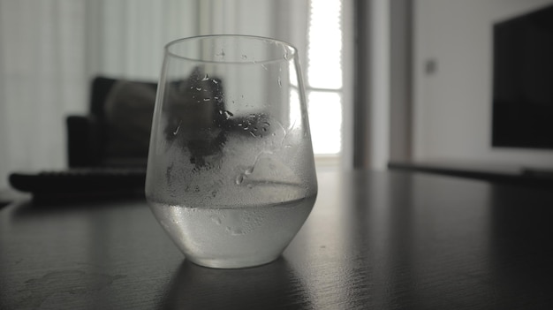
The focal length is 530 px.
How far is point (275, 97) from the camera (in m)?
0.256
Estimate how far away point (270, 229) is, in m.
0.253
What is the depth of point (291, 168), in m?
0.259
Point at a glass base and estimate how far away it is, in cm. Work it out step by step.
Pixel: (231, 262)
Edge pixels: (186, 259), (279, 256)
Apparent span = √((279 − 186)² + (259 − 256)²) = 93 px
True span ≈ 4.6 cm
Depth = focal length × true span / apparent span = 530 × 4.6 / 93 = 26.2 cm
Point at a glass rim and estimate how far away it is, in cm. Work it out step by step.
Pixel: (241, 36)
Edge pixels: (163, 47), (296, 50)
Apparent span = √((296 − 163)² + (50 − 47)²) = 133 px
True span ≈ 6.6 cm
Depth = focal length × true span / apparent span = 530 × 6.6 / 133 = 26.3 cm
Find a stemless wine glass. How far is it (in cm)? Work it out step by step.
Pixel: (231, 150)
Edge pixels: (229, 35), (232, 267)
Apparent span = √((232 − 229)² + (267 − 35)²) = 232 px
True span ≈ 11.1 cm
Depth = focal length × true span / apparent span = 530 × 11.1 / 232 = 25.4 cm
